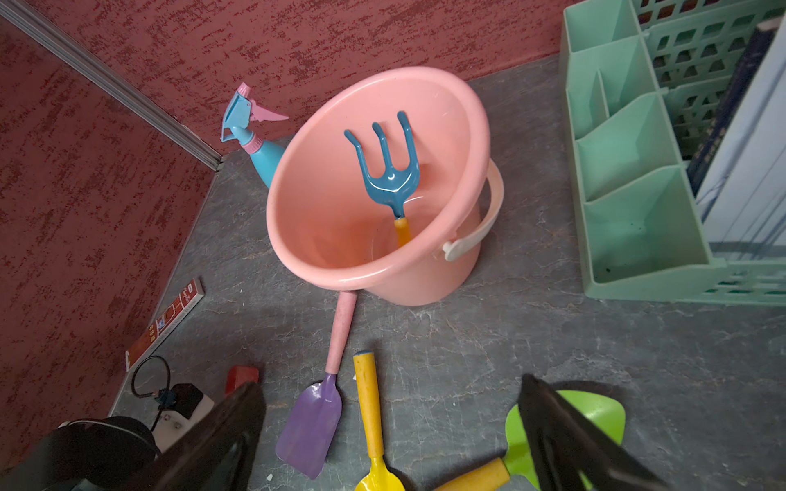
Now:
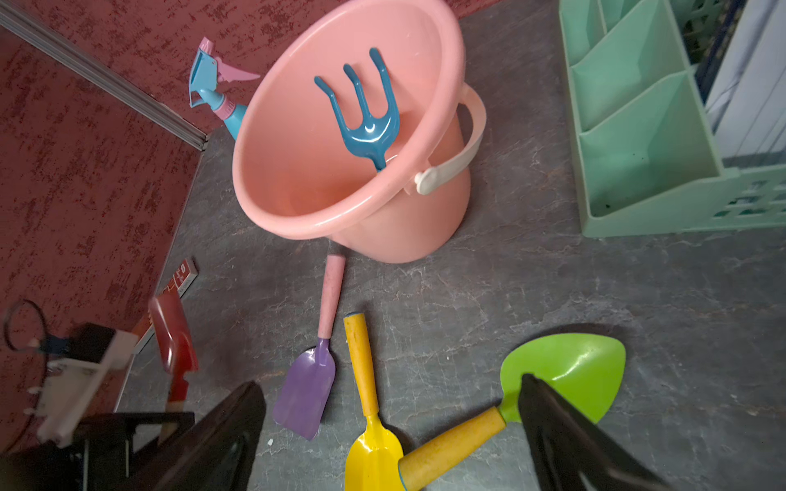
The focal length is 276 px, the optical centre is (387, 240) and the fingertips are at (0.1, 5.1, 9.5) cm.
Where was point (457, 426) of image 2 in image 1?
[462, 476]
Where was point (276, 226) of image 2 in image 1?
[308, 274]
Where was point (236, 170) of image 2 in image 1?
[269, 214]
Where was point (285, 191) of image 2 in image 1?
[310, 233]
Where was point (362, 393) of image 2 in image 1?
[368, 433]
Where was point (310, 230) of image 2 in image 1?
[340, 283]
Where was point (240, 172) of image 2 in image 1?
[273, 215]
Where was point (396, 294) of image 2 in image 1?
[405, 335]
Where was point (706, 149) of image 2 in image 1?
[696, 235]
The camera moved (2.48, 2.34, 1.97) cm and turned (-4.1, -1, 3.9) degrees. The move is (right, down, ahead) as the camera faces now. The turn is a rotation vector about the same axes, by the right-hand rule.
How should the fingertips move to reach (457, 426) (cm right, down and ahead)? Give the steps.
Match in image 1: (462, 476)
Lens distortion: small
With the camera's turn undone = (462, 476) rotated by (4.1, 1, -3.9) degrees = (477, 439)
Parallax in x = 477 - 457 = 20 px
Pixels from centre = 477 - 387 = 90 px
Depth = (focal length * move right - pixels from centre * move ahead) / parallax = (276 * 2.48 - 90 * 1.97) / 20 = (684.48 - 177.3) / 20 = 507.18 / 20 = 25.4 cm
Right of the camera ~ 6.4 cm
Down from the camera ~ 16.1 cm
Offset = (right, down, depth) - fingertips = (6.4, 16.1, 25.4) - (0.1, 5.1, 9.5) = (6.3, 11.0, 15.9) cm
Between the fingers? no
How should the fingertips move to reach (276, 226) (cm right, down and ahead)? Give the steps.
Match in image 1: (308, 274)
Lens distortion: small
With the camera's turn undone = (308, 274) rotated by (4.1, 1, -3.9) degrees = (316, 259)
Parallax in x = 316 - 276 = 40 px
Pixels from centre = 316 - 387 = -71 px
Depth = (focal length * move right - pixels from centre * move ahead) / parallax = (276 * 2.48 - (-71) * 1.97) / 40 = (684.48 - (-139.87)) / 40 = 824.35 / 40 = 20.6 cm
Right of the camera = (x - centre x) * depth / focal length = (276 - 387) * 20.6 / 276 = -8.3 cm
Down from the camera = (y - centre y) * depth / focal length = (226 - 240) * 20.6 / 276 = -1.0 cm
Offset = (right, down, depth) - fingertips = (-8.3, -1.0, 20.6) - (0.1, 5.1, 9.5) = (-8.4, -6.1, 11.1) cm
Between the fingers? no
